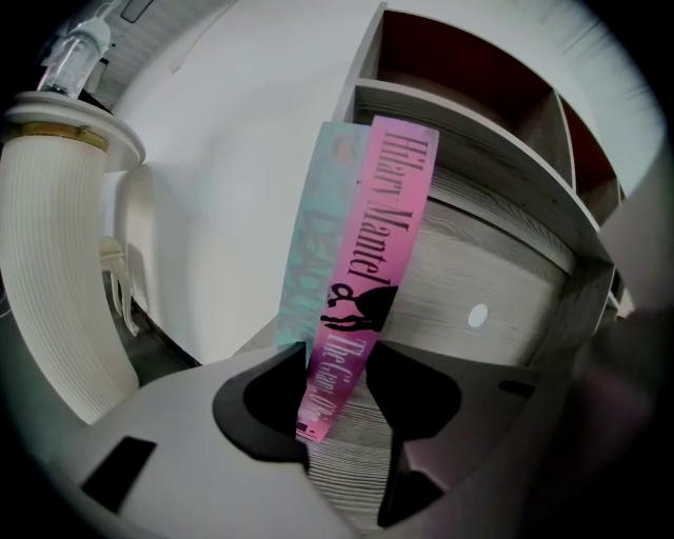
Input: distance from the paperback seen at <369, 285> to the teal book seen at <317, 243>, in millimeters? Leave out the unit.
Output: 39
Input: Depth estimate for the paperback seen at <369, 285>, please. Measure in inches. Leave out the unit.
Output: 3
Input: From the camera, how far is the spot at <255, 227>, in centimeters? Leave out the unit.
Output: 29
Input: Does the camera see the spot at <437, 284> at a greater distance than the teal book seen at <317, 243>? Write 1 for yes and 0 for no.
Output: 1
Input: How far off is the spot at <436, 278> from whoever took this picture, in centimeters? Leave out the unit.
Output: 24
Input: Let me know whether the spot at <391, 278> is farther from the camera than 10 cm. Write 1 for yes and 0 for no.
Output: 0
